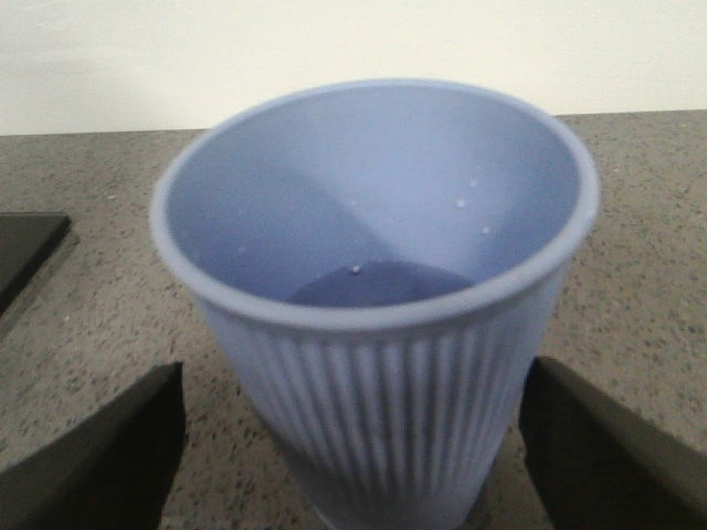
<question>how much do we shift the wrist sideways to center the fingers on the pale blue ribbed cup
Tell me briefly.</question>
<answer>Maybe 0.3 cm right.</answer>
